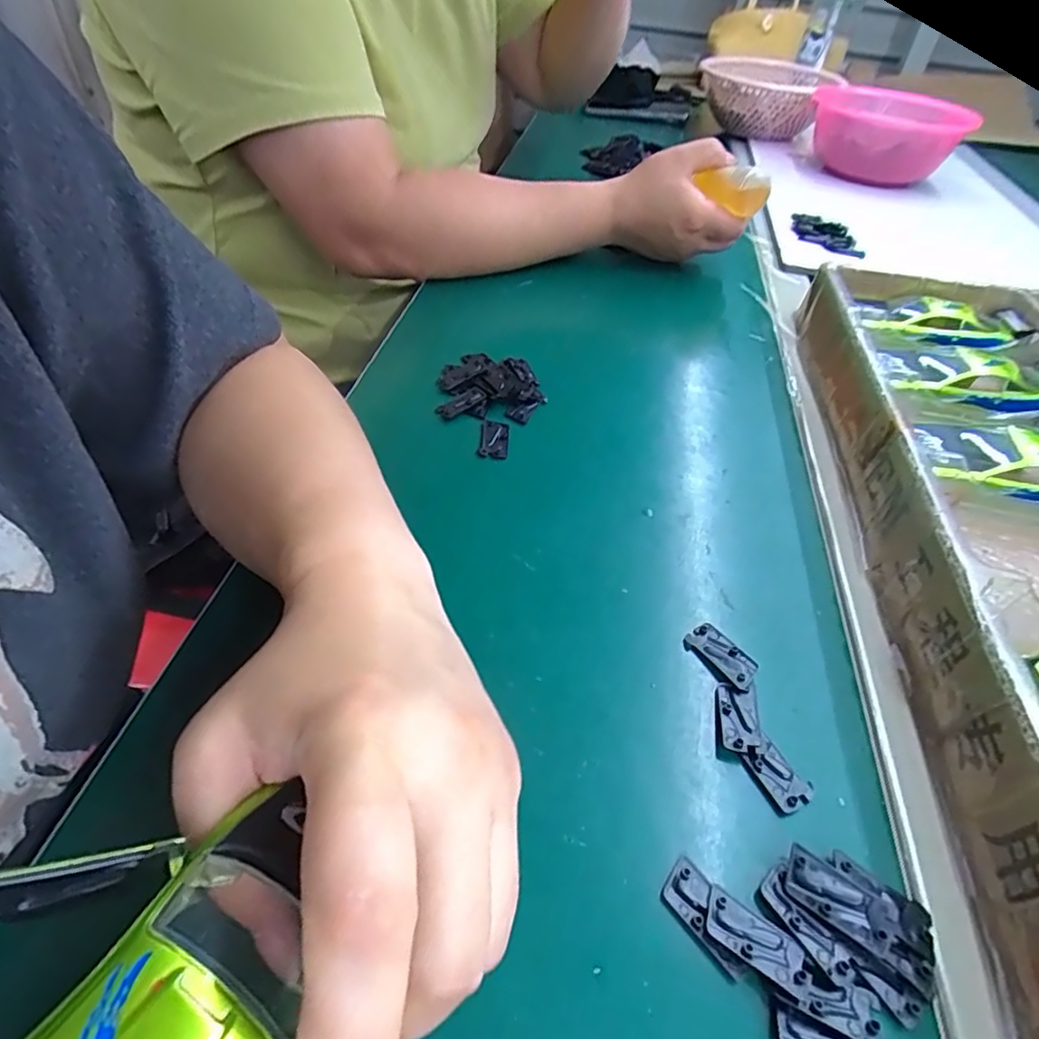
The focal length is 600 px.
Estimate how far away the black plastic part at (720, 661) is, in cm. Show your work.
Endpoints: (691, 630), (753, 684)
Actual size ≈ 3.8 cm
Size in the image = sqrt((753 - 691)^2 + (684 - 630)^2) = 82 px
Depth = focal length * actual size / size in the image = 600 * 3.8 / 82 = 27.8 cm
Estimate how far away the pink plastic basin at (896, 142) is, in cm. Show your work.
Endpoints: (812, 98), (982, 123)
Actual size ≈ 20.9 cm
Size in the image = sqrt((982 - 812)^2 + (123 - 98)^2) = 172 px
Depth = focal length * actual size / size in the image = 600 * 20.9 / 172 = 72.9 cm
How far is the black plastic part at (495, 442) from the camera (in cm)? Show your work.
Endpoints: (497, 421), (491, 459)
Actual size ≈ 2.4 cm
Size in the image = sqrt((497 - 491)^2 + (459 - 421)^2) = 38 px
Depth = focal length * actual size / size in the image = 600 * 2.4 / 38 = 37.9 cm
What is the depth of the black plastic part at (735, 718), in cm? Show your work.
Endpoints: (731, 686), (740, 753)
Actual size ≈ 2.9 cm
Size in the image = sqrt((740 - 731)^2 + (753 - 686)^2) = 68 px
Depth = focal length * actual size / size in the image = 600 * 2.9 / 68 = 25.6 cm
